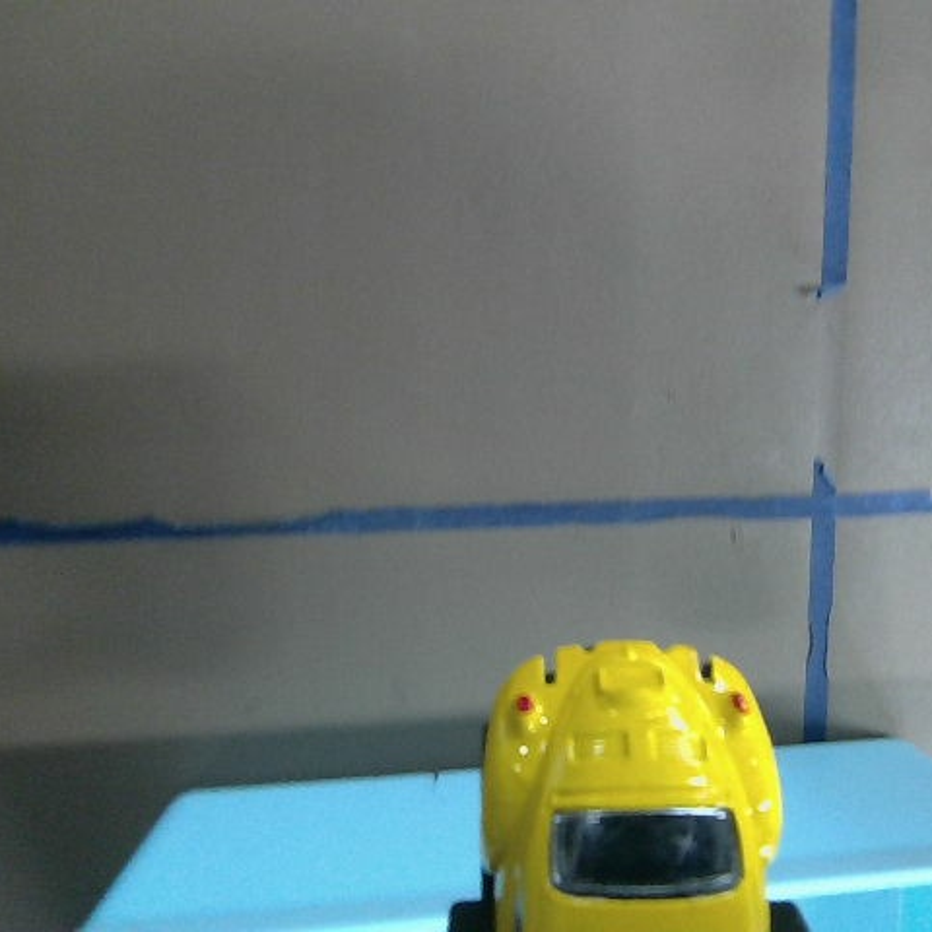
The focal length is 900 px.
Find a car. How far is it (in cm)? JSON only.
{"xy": [633, 797], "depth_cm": 13.5}
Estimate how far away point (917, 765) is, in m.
0.346
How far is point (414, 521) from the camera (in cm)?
32.5
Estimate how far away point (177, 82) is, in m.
0.290
